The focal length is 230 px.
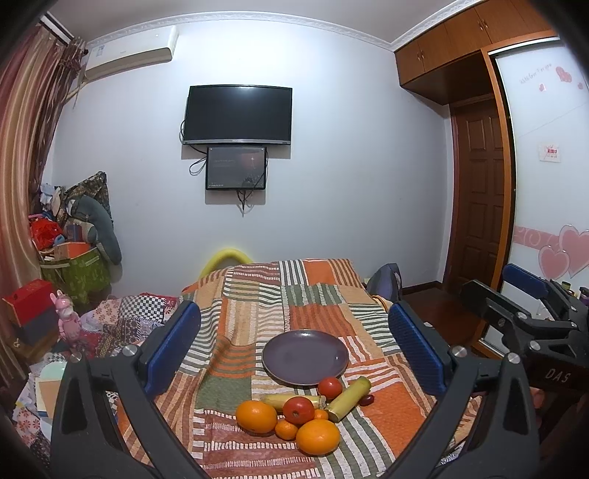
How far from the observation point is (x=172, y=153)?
131.1cm

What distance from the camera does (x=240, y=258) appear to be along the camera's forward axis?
154.5 cm

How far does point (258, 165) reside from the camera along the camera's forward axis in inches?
55.40

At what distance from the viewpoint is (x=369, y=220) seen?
1.783 meters

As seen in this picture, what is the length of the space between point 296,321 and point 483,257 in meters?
1.972

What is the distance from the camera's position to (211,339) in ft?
1.664

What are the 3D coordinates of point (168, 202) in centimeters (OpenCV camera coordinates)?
(-87.0, -23.9, 136.8)

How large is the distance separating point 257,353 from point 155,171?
140.8 centimetres

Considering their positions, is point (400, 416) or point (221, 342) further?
point (221, 342)

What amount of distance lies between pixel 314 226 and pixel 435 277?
160.1 centimetres

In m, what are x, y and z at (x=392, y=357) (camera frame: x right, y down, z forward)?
(0.231, 0.287, 0.451)

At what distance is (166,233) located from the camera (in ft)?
4.600

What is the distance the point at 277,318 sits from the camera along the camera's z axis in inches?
24.66

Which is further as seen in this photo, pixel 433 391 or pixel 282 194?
pixel 282 194

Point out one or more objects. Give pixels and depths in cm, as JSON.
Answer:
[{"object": "empty purple plate", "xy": [304, 356], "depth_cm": 47.4}, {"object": "small dark red fruit", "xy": [366, 399], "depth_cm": 32.2}, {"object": "striped patchwork blanket", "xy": [317, 295], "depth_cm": 75.7}, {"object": "red tomato", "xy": [298, 410], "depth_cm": 26.7}]

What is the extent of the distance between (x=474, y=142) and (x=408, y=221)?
1.109 meters

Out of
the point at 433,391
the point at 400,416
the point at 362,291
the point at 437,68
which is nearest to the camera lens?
the point at 433,391

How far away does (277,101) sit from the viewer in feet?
4.456
